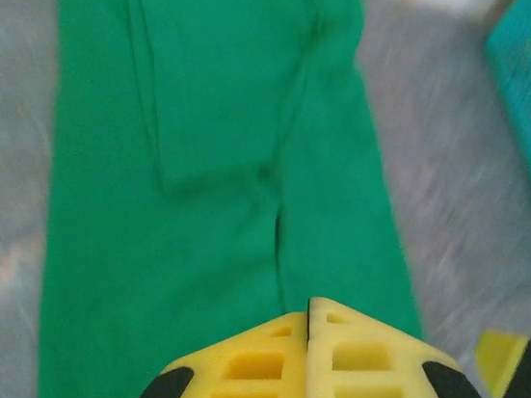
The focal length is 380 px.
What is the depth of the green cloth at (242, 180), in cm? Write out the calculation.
True span ≈ 23.2 cm
Endpoints: (52, 180), (383, 180)
Apparent span = 383 − 52 = 331 px
Depth = focal length × true span / apparent span = 380 × 23.2 / 331 = 26.6 cm
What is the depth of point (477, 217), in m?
0.360
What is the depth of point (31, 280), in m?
0.189
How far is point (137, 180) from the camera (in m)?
0.224
